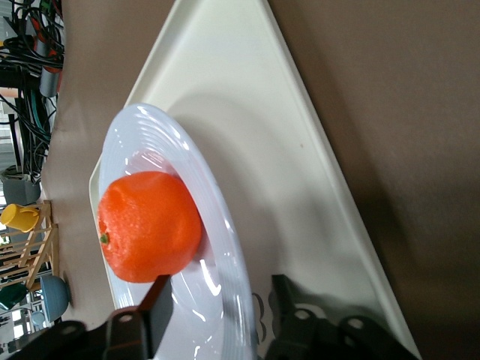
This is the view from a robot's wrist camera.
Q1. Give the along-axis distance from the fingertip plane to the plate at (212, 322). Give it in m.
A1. 0.04 meters

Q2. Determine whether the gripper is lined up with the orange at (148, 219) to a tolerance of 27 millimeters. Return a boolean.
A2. false

